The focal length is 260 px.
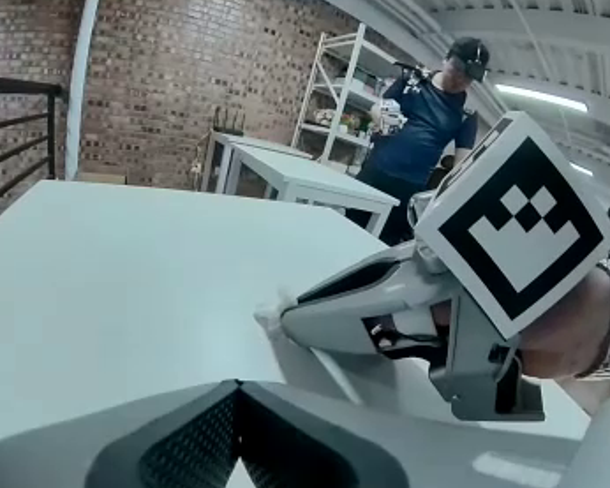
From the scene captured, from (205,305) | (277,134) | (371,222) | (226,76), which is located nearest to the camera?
(205,305)

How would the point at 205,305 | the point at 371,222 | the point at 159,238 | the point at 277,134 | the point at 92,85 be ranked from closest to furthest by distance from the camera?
1. the point at 205,305
2. the point at 159,238
3. the point at 371,222
4. the point at 92,85
5. the point at 277,134

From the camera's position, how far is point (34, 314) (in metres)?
0.120

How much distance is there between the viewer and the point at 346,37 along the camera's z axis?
2.287 meters

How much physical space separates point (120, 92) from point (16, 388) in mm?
2567

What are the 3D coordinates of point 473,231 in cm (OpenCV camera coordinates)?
(6.8, -0.5, 10.3)

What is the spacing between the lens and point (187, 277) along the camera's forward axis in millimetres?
232

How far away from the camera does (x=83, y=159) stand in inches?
70.60

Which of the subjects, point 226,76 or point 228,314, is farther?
point 226,76

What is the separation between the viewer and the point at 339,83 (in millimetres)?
2323

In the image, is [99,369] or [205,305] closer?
[99,369]

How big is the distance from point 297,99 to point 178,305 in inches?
114.91

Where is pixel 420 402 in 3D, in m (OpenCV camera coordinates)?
(0.097, 0.124, 0.193)

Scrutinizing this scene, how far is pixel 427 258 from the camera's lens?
0.134 metres

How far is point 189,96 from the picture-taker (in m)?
2.078

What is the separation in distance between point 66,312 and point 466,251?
0.786ft

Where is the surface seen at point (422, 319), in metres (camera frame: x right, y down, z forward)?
(0.063, 0.039, 0.138)

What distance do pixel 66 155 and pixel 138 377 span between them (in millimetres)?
2528

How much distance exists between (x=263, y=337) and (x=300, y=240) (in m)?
0.222

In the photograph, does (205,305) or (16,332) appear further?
(205,305)

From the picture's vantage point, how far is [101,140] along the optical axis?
1.816m

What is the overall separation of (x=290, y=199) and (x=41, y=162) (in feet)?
6.328

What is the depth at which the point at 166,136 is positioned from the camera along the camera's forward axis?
2129 mm
